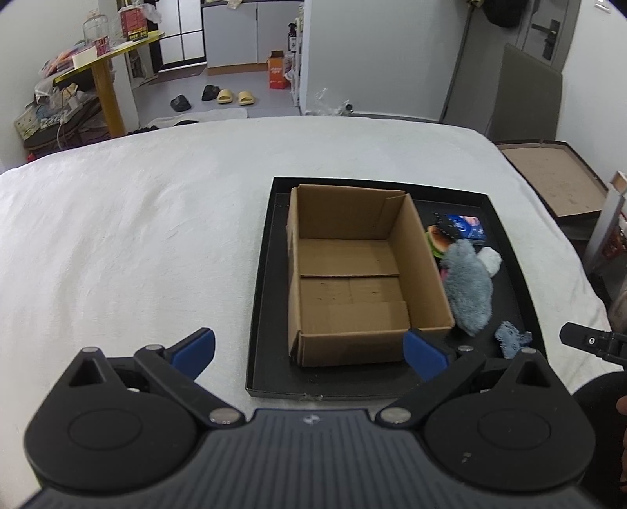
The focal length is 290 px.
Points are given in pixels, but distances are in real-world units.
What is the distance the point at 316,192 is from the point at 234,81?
2239 millimetres

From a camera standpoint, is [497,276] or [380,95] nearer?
[497,276]

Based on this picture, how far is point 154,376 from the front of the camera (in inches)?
2.82

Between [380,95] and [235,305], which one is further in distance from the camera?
[380,95]

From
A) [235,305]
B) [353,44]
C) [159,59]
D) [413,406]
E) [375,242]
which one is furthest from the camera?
[159,59]

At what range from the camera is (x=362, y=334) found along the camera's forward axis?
0.23 metres

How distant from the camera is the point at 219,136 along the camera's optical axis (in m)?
0.61

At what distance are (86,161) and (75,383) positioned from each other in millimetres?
779

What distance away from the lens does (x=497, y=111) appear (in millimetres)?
685

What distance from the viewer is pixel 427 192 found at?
0.47 meters

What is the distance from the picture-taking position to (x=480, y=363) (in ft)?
0.26

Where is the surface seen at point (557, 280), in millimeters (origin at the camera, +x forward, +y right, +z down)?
(386, 452, 35)

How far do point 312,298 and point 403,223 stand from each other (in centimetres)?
15.0

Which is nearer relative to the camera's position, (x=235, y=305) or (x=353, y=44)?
(x=235, y=305)

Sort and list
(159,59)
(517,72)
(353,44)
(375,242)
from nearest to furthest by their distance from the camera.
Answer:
(375,242) < (517,72) < (353,44) < (159,59)

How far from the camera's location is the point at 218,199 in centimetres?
47.8

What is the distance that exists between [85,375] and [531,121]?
1188 mm

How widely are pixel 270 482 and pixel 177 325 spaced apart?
0.33 metres

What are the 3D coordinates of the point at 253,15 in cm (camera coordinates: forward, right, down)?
(174.1, -46.7, -204.4)

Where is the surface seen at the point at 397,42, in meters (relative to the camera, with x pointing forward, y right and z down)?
(1.194, 0.476, -1.181)

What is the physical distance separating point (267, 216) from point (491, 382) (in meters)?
0.38

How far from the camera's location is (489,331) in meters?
0.34

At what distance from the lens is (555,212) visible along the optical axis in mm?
498
